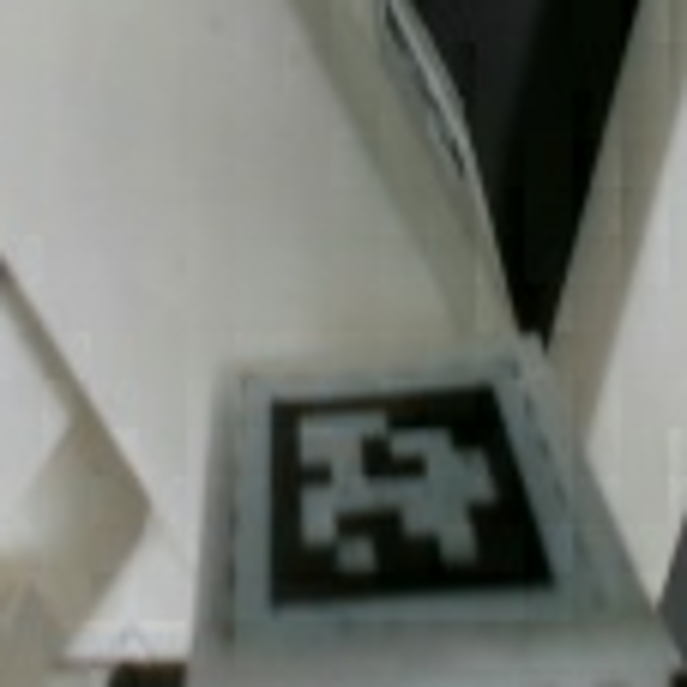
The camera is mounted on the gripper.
From the viewpoint of this photo, the spot at pixel column 15, row 117 is 8.9 cm away.
The distance from the camera to the spot at pixel column 93, row 147 comes out to 8.9 cm.
The spot at pixel column 171, row 117 and the spot at pixel column 69, row 75 are 1.0 cm apart.
